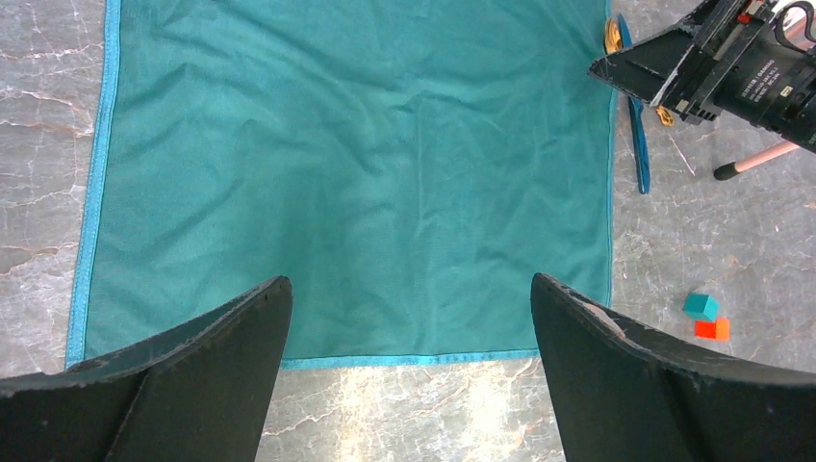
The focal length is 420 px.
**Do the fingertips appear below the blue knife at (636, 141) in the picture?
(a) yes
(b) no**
a

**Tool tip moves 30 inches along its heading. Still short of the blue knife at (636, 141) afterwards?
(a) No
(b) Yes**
a

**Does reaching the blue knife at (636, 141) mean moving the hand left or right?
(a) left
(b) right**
b

